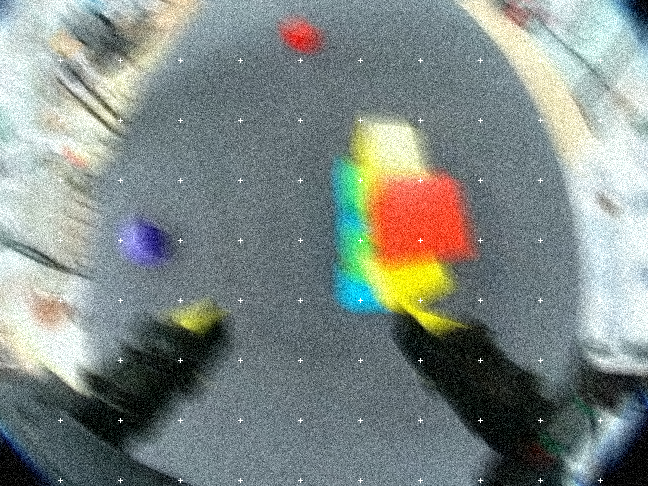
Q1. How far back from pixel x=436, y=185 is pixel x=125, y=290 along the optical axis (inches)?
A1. 4.3 inches

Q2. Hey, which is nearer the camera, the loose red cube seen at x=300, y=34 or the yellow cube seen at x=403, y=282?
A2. the yellow cube

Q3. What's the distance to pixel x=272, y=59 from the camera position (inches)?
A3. 9.3 inches

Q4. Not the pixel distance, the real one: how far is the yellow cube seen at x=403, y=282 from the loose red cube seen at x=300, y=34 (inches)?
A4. 12.1 inches

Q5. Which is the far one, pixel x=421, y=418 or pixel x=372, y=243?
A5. pixel x=421, y=418

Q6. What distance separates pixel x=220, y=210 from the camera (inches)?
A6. 7.9 inches

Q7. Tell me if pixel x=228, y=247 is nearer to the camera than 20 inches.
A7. yes

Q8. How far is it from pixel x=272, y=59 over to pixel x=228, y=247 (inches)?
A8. 9.5 inches

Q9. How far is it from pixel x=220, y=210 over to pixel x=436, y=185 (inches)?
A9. 7.1 inches

